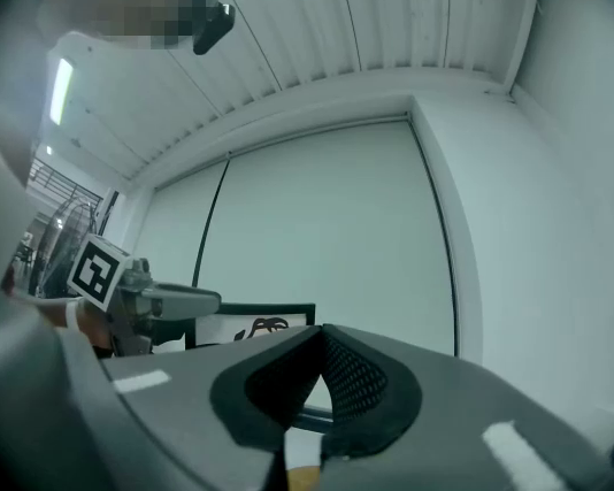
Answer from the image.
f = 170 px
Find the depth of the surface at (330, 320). 84.6 cm
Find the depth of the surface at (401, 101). 94.9 cm
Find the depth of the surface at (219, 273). 122.2 cm
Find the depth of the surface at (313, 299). 91.2 cm
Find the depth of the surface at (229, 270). 118.9 cm
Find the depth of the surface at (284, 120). 127.4 cm
